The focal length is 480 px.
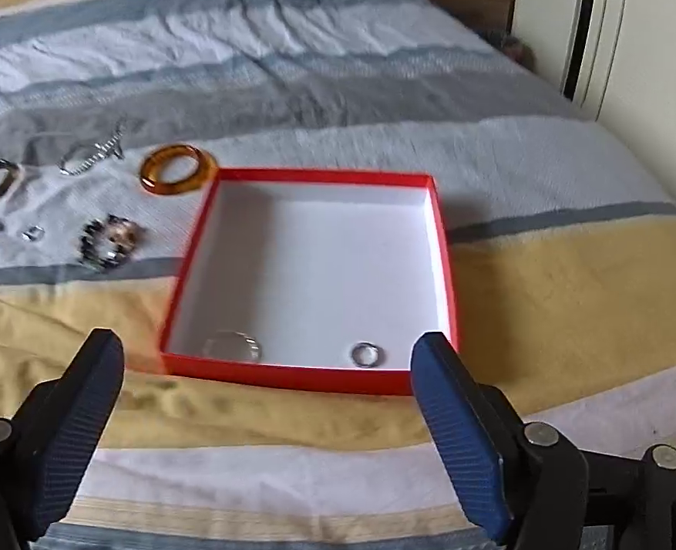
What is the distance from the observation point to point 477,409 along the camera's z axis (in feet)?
0.31

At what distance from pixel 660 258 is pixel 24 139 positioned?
0.77 meters

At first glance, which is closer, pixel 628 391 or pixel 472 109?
pixel 628 391

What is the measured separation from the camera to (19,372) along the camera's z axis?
0.30 m

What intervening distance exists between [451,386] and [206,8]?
1.06 meters

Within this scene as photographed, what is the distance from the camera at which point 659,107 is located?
1.02 meters

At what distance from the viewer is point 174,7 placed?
93.3 cm

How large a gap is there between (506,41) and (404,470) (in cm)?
172.7

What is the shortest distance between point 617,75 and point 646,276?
1.11 metres

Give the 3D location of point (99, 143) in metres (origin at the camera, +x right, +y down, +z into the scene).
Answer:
(-0.291, -0.158, 0.515)

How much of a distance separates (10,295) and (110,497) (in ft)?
0.73

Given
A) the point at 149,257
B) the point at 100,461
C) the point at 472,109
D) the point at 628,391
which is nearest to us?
the point at 100,461

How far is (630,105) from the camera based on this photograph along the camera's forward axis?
1.14 metres

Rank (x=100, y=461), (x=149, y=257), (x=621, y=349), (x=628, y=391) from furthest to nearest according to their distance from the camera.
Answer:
(x=149, y=257) > (x=621, y=349) > (x=628, y=391) > (x=100, y=461)

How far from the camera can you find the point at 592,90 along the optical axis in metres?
1.30

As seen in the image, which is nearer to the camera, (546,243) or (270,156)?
(546,243)

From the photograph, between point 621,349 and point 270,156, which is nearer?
point 621,349

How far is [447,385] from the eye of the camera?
10.6cm

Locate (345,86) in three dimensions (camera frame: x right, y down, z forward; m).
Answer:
(0.015, -0.257, 0.618)

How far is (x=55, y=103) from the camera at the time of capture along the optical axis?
58.6cm

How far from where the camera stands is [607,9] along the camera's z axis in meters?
1.11

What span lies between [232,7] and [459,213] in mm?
797

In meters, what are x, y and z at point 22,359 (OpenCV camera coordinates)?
(-0.239, 0.073, 0.306)
